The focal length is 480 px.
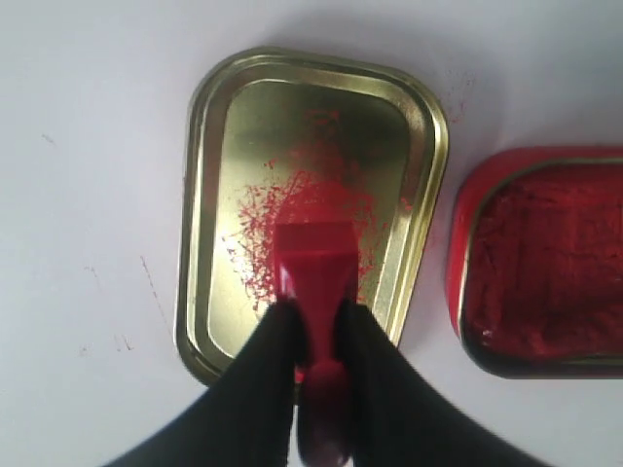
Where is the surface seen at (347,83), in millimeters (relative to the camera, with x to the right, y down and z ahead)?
(12, -42, 155)

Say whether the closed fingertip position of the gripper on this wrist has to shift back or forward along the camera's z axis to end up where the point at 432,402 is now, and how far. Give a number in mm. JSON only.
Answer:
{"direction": "back", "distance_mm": 44}

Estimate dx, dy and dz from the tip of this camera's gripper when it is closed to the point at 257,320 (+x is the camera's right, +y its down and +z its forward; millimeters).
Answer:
(-22, 10, 65)

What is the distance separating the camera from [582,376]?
0.17 metres

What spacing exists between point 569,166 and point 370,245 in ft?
0.22

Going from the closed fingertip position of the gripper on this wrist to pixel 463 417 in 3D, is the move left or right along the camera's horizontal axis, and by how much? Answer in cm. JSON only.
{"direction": "right", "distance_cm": 2.1}

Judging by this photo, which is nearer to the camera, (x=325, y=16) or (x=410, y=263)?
(x=325, y=16)

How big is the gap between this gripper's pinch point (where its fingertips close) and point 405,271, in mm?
67

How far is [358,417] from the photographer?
0.286ft

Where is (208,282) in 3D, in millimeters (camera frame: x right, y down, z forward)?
(-38, 26, 180)

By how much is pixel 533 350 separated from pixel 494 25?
0.372 feet

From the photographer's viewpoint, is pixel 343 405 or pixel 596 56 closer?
pixel 343 405

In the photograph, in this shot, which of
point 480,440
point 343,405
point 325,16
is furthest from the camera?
point 325,16

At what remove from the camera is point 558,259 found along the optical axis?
0.568 feet

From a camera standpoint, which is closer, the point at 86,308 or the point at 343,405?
the point at 343,405

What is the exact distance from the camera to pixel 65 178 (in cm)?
16.9

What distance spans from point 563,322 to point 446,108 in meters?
0.09

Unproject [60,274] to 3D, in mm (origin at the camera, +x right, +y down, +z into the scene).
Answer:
(-93, 23, 181)

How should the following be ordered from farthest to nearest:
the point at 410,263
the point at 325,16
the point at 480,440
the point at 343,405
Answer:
the point at 410,263, the point at 325,16, the point at 343,405, the point at 480,440

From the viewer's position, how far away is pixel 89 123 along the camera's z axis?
16.3cm

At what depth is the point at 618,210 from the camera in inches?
6.39

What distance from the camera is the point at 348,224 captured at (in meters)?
0.12

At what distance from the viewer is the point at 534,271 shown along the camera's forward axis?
0.571 feet

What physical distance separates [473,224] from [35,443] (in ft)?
0.67

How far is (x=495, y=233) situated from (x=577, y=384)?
0.08 meters

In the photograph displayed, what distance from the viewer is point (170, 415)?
20.4 centimetres

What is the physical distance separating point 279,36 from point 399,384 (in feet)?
0.38
